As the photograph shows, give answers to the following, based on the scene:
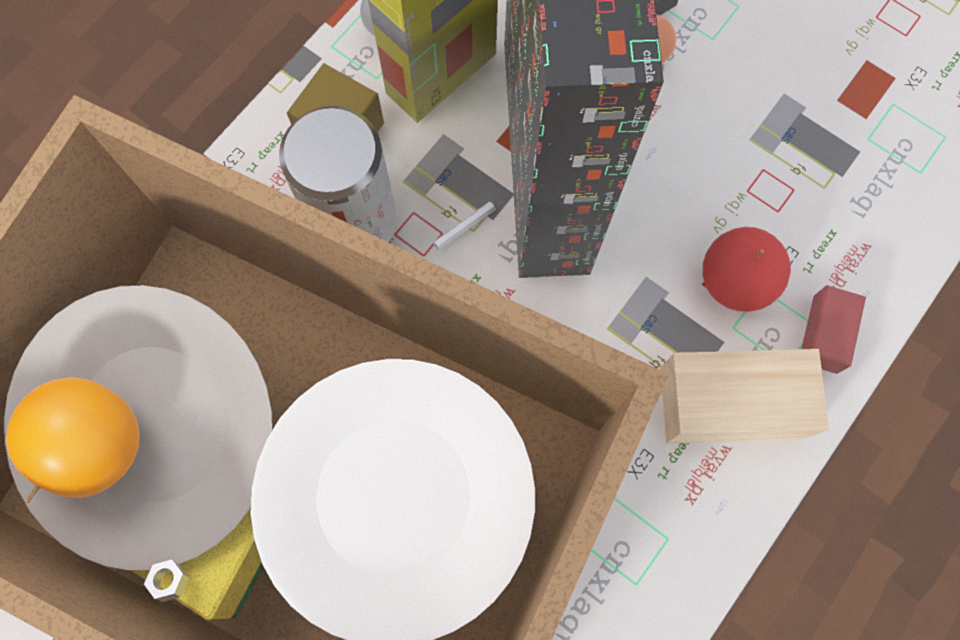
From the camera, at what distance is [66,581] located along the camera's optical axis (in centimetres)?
52.6

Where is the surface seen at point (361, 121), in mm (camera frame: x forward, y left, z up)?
(585, 76, 127)

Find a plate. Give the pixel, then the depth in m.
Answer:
(177, 416), 0.550 m

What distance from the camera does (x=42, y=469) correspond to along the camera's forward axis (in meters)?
0.490

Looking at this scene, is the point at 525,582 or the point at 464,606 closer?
the point at 464,606

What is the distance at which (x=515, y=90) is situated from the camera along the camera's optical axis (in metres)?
0.624

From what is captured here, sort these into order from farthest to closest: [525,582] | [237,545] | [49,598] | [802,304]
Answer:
[802,304]
[525,582]
[237,545]
[49,598]

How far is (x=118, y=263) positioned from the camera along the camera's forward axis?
25.30 inches

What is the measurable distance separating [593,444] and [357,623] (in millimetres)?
222

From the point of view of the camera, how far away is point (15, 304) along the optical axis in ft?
1.809

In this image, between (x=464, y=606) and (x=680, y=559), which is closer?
(x=464, y=606)

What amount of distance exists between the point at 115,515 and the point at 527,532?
249 millimetres

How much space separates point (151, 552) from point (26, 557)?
0.240 ft

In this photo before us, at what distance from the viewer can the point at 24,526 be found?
0.622 meters

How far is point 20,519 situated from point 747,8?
26.67 inches

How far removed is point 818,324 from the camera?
25.48 inches

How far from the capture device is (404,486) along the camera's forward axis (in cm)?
51.6

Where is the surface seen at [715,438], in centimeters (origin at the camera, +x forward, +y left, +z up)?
(63.5, -16.4, -8.2)
